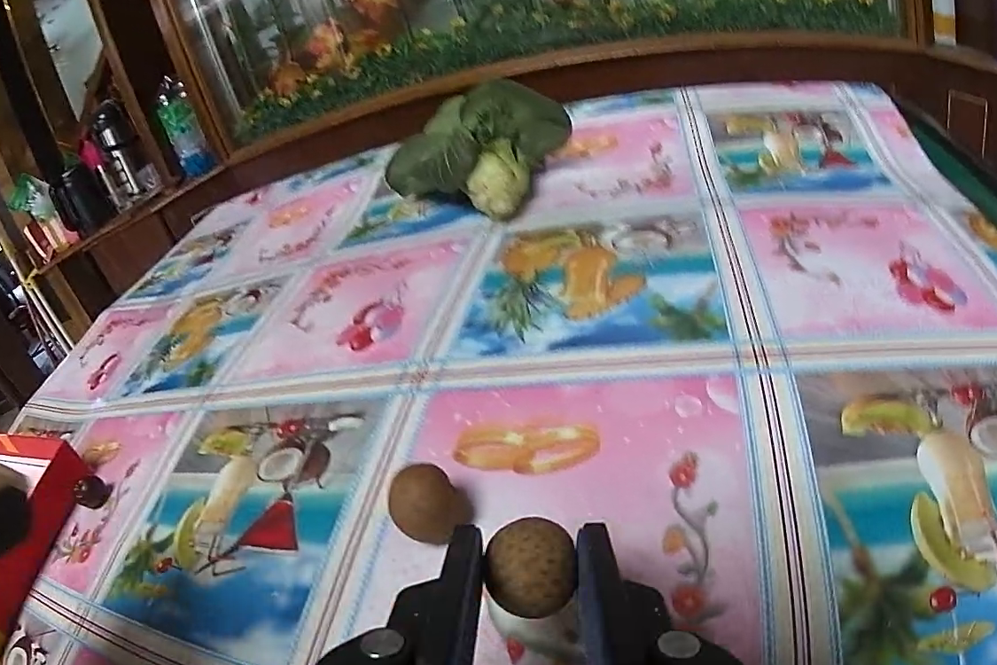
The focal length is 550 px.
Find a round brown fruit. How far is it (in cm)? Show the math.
Location: (528, 555)
Edges: (530, 517), (530, 618)
Size in the image = 618 - 517 = 101 px
Physical size: about 2.3 cm
Depth = focal length * physical size / size in the image = 550 * 2.3 / 101 = 12.5 cm
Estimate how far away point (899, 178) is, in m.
0.29
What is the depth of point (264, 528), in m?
0.20
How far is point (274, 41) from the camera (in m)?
1.06
